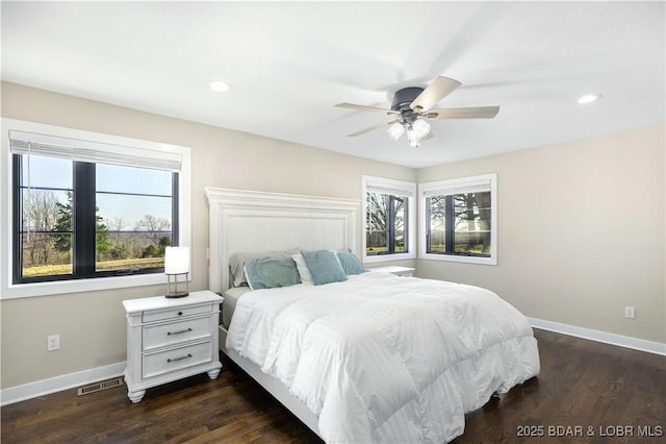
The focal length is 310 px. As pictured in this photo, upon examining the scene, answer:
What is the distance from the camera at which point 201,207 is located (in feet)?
10.8

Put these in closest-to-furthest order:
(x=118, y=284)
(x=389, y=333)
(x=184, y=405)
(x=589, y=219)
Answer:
1. (x=389, y=333)
2. (x=184, y=405)
3. (x=118, y=284)
4. (x=589, y=219)

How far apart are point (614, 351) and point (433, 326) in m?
2.72

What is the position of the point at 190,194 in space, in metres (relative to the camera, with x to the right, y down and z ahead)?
(-1.46, -0.28, 3.23)

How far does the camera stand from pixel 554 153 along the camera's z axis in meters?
4.00

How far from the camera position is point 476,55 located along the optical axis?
6.56 ft

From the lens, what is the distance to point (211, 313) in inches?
109

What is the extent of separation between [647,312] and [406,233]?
3.15 m

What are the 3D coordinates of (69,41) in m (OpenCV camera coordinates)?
(-1.59, -1.09, 1.90)

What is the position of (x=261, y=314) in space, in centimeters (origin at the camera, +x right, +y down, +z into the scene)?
(-56, 72, 247)

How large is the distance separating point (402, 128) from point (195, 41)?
1.51 meters

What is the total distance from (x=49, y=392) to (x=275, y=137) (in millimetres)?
3132

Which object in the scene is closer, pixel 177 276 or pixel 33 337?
pixel 33 337

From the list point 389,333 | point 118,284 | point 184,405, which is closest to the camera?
point 389,333

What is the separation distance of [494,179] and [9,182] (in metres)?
5.31

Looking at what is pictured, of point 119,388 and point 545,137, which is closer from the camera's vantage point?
point 119,388

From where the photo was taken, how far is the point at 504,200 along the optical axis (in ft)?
14.8

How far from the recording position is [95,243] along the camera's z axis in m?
2.79

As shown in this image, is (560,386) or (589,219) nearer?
(560,386)

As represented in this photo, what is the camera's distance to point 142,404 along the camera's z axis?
92.3 inches

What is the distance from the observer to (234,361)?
286 cm

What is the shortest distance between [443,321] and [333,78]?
1916mm

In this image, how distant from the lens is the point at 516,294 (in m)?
4.37
